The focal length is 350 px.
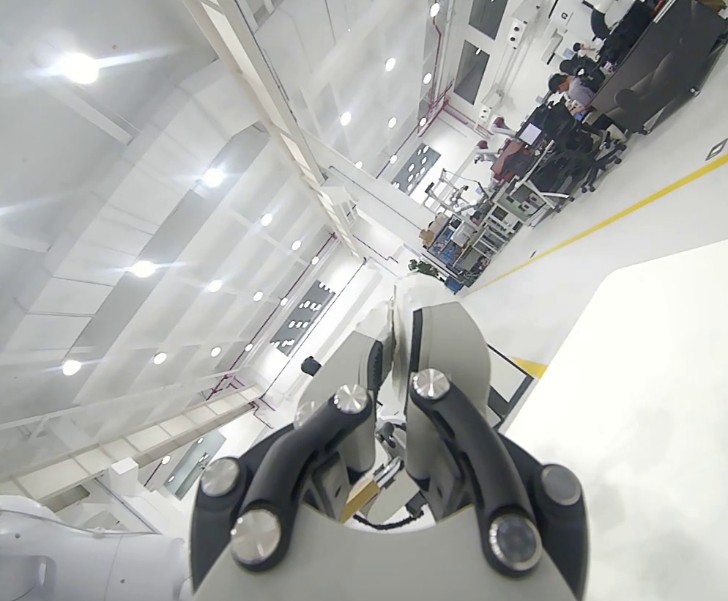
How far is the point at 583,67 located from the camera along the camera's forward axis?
12.513 feet

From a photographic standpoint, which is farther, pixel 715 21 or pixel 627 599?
pixel 715 21

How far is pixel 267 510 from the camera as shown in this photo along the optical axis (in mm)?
68

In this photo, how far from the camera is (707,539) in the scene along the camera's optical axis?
8.38 inches

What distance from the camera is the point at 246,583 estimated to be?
0.190 feet

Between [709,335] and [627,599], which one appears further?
[709,335]

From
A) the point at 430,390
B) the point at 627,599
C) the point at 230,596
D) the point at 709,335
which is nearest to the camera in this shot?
the point at 230,596

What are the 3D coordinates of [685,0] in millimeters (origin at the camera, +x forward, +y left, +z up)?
(2498, -2641, 2473)

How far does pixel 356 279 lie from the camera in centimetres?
750.2

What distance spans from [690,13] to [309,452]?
4.332m

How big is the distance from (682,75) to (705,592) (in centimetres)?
418.6

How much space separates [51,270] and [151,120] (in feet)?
5.689

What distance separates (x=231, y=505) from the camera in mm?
73

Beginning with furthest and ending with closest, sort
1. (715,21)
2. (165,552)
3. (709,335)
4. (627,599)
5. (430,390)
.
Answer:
1. (715,21)
2. (165,552)
3. (709,335)
4. (627,599)
5. (430,390)

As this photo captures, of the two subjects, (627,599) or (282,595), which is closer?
(282,595)

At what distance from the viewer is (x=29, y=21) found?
201.4 centimetres

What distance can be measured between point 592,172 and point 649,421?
15.882 ft

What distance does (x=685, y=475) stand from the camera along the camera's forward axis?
259mm

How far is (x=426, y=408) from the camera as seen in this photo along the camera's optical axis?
91 mm

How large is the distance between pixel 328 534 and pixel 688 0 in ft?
14.373

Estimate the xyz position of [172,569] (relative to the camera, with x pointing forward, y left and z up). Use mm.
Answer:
(491, 280, -393)

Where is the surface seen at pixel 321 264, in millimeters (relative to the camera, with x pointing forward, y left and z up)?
(7551, 856, 804)

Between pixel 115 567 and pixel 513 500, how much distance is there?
0.647 metres
